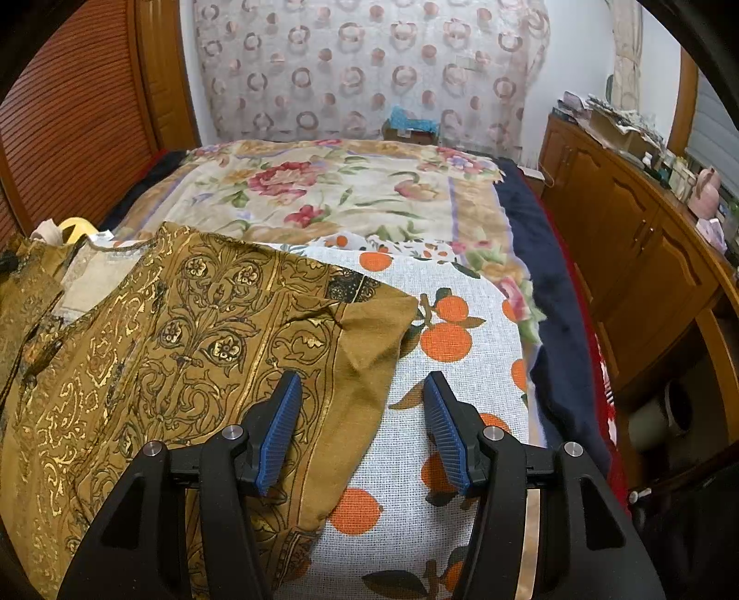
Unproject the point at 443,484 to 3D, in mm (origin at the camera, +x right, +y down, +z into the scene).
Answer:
(33, 73, 97)

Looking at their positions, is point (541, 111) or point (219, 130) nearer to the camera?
point (541, 111)

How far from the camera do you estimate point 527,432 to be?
10.7 cm

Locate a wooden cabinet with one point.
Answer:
(637,259)

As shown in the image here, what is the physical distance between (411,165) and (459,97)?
37.93 inches

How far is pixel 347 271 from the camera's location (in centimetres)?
15.4

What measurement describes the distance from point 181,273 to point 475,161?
1143 millimetres

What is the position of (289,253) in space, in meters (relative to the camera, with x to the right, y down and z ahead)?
(-0.045, -0.032, 0.169)

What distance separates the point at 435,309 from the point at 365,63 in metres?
1.86

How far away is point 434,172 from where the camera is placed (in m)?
0.90

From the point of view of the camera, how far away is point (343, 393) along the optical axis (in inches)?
4.57

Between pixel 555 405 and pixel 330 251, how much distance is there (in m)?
0.43

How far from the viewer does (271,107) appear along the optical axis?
153.4 cm

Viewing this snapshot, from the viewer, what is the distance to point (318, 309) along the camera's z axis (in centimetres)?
14.4

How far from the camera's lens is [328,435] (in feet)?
0.34

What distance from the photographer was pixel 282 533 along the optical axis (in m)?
0.08

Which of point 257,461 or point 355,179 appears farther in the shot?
point 355,179

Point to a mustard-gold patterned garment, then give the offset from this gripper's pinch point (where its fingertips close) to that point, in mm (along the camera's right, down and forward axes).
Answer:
[176,342], offset (-107, -16, 8)

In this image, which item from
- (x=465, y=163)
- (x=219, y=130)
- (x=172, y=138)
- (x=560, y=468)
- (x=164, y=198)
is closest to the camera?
(x=560, y=468)
